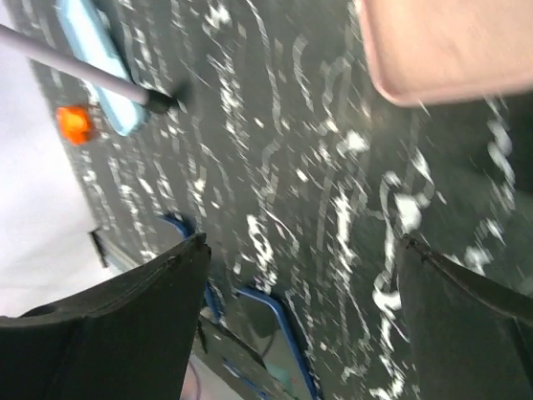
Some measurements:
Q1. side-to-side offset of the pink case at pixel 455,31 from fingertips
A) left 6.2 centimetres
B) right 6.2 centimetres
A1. B) right 6.2 centimetres

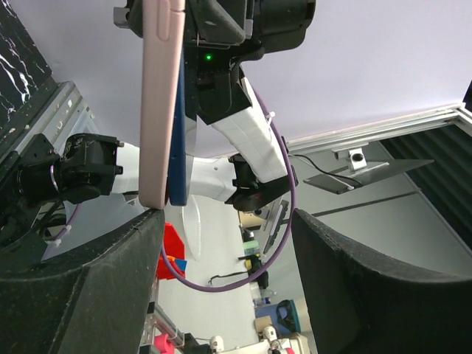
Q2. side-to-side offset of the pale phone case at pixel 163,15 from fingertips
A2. Left 1.8 centimetres.

